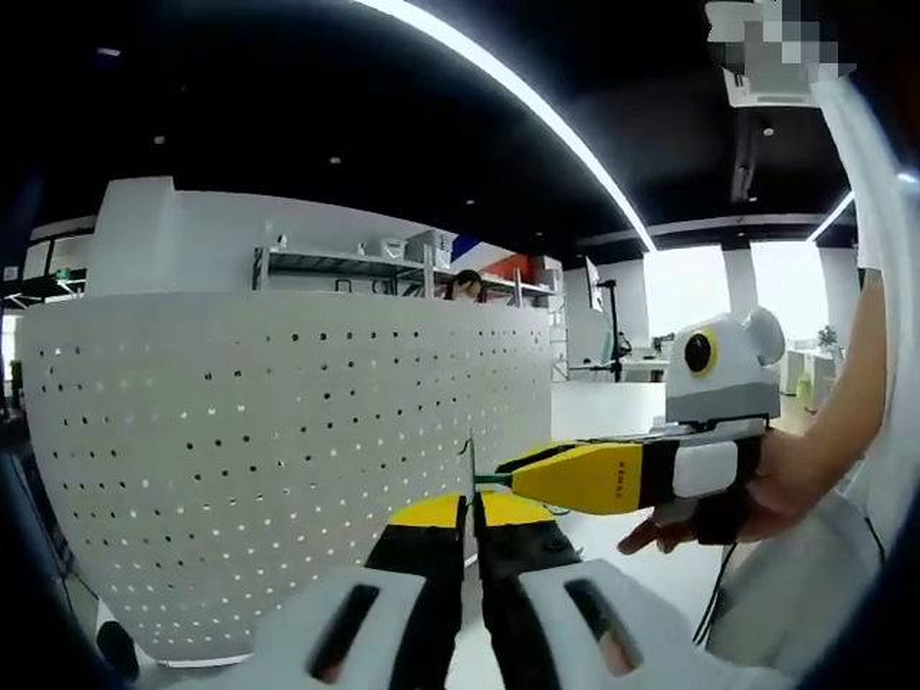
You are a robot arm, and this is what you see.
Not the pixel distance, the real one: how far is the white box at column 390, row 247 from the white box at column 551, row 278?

Approximately 2833 mm.

